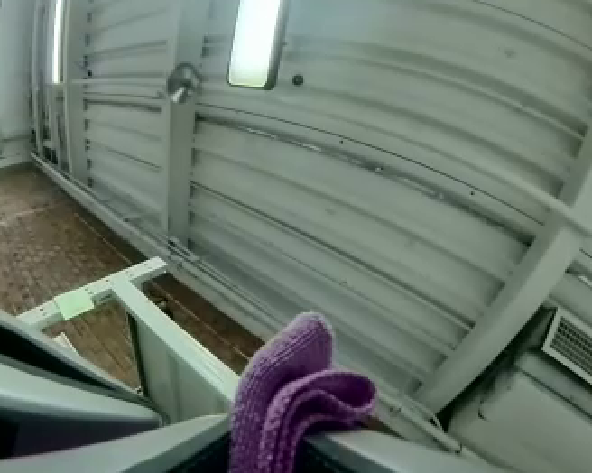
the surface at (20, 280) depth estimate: 1.21 m.
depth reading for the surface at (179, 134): 1.63 m.
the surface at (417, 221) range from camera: 1.18 m.
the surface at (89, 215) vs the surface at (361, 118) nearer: The surface at (361, 118).
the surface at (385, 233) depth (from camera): 1.26 m.
